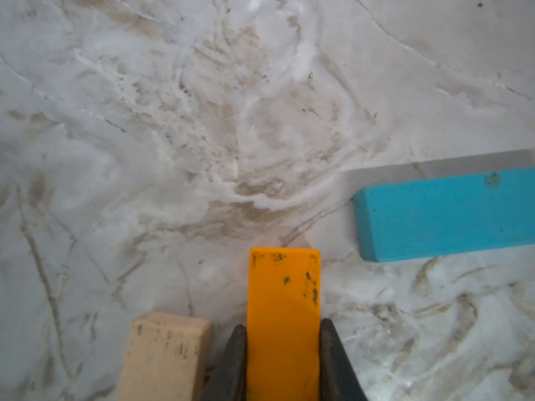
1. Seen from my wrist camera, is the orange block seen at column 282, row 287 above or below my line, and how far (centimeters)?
up by 2.3 cm
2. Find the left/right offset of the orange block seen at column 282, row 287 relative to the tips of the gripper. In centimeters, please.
right by 0.4 cm
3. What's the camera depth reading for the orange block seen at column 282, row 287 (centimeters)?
~8.7 cm
